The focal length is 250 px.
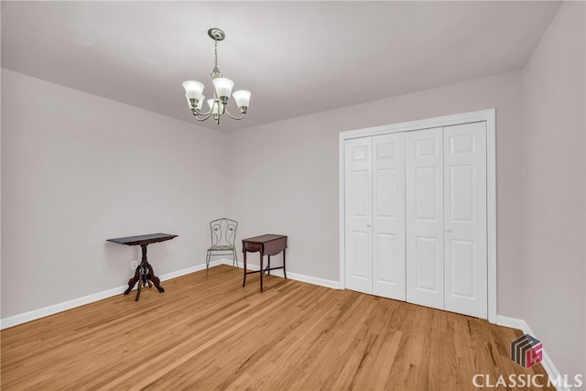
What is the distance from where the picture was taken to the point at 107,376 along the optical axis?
6.01 feet

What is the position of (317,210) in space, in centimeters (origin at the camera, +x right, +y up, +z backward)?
(37, -22, -382)

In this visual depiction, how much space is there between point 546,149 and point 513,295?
150cm

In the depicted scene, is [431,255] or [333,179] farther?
[333,179]

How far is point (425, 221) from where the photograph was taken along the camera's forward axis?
9.87ft

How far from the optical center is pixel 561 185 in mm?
1702

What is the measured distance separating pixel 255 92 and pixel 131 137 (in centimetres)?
194

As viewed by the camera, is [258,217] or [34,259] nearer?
[34,259]

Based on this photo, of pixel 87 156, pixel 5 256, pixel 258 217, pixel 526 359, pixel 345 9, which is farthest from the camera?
pixel 258 217

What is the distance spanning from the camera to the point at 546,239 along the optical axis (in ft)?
6.43

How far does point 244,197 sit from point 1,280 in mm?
3053

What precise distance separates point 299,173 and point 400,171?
1.49 metres

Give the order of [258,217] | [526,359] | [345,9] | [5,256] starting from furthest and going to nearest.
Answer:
[258,217] → [5,256] → [526,359] → [345,9]

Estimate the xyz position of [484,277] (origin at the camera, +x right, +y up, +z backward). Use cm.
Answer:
(204, -88, -267)

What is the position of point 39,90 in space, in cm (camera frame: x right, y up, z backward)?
(-277, 115, -275)

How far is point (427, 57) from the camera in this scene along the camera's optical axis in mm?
2295

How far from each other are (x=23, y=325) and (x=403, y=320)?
3945mm

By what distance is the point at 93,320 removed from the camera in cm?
270

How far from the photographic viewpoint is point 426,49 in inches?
85.7

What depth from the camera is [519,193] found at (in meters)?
2.52

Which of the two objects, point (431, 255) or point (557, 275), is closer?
point (557, 275)

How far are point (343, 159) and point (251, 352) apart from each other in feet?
8.43

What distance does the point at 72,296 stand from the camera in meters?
2.98
